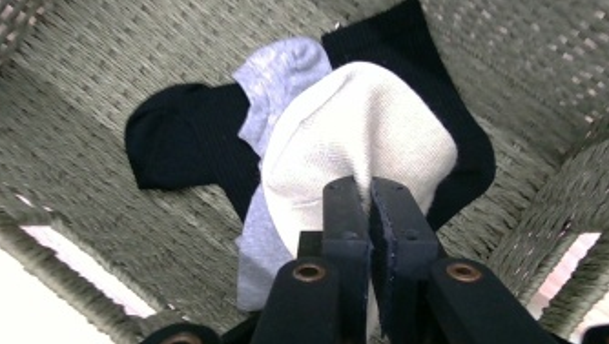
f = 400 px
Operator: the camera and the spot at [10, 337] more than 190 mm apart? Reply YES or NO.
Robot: YES
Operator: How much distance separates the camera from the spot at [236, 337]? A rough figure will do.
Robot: Roughly 7 cm from the viewpoint.
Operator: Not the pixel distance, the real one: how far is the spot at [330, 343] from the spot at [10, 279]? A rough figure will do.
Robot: About 34 cm apart.
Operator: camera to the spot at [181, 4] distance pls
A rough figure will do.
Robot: Roughly 31 cm.
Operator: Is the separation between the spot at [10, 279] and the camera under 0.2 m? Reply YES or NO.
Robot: NO
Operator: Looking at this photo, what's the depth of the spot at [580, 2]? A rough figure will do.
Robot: 19 cm from the camera.
